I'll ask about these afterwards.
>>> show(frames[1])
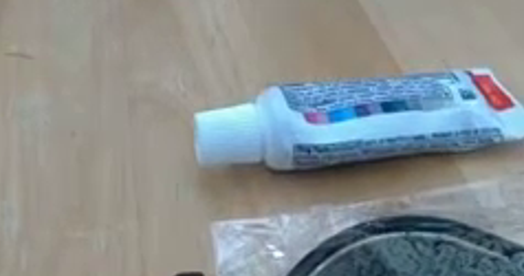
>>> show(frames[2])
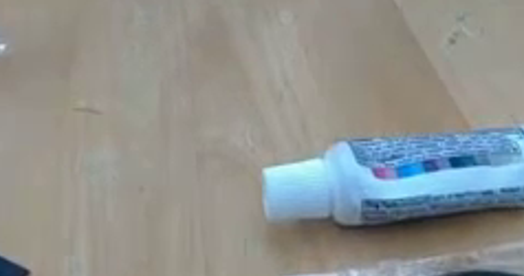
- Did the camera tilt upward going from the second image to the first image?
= no
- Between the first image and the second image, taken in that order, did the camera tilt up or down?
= up
